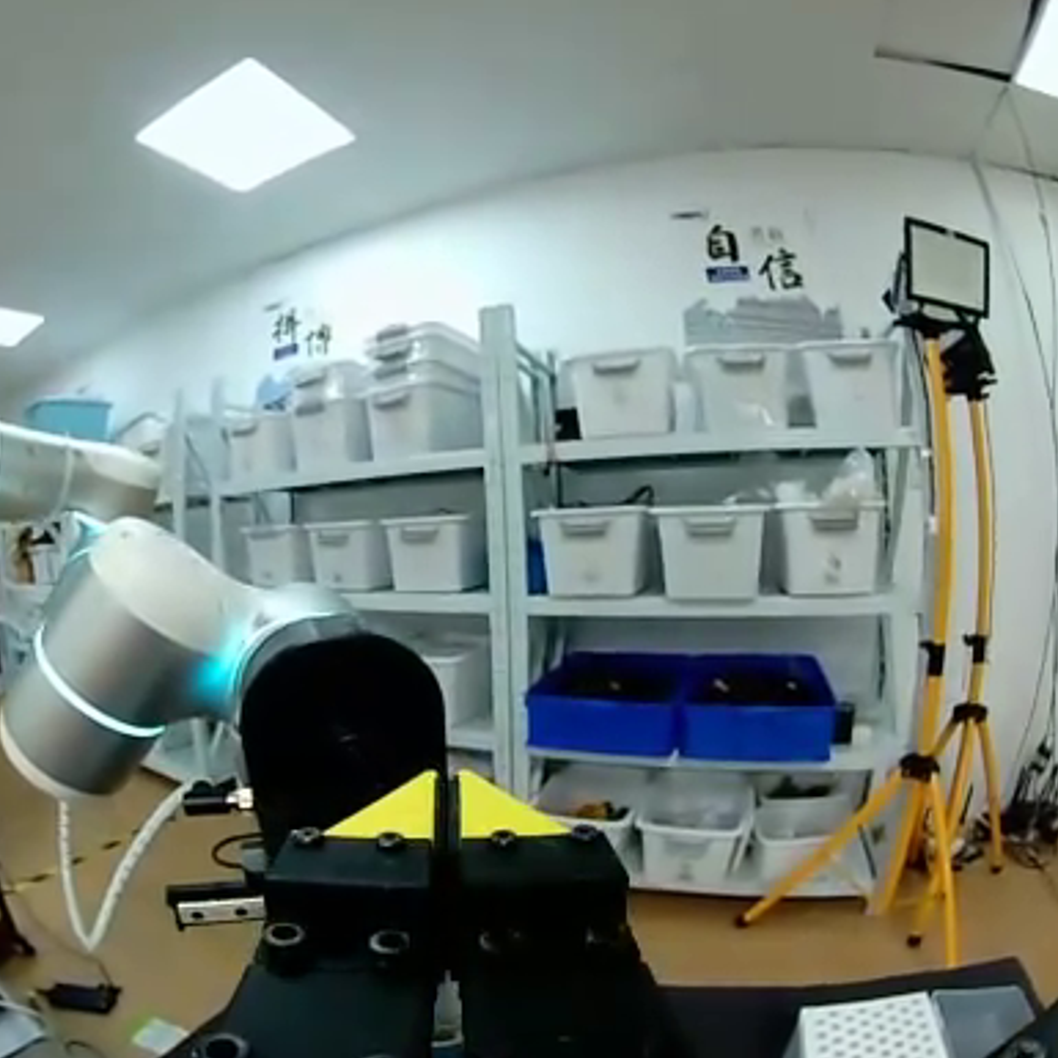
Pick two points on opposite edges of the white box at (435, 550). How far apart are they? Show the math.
True size ≈ 22.6 cm
Edges: (433, 515), (438, 589)
Size in the image = √((438 - 433)² + (589 - 515)²) = 74 px
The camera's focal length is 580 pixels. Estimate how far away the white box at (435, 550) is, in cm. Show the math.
Depth = focal length × true size / size in the image = 580 × 22.6 / 74 = 177.1 cm
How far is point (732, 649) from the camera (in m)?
1.836
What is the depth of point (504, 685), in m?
1.648
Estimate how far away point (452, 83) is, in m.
1.433
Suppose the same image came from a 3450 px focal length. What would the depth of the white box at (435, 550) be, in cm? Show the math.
Depth = focal length × true size / size in the image = 3450 × 22.6 / 74 = 1053.6 cm
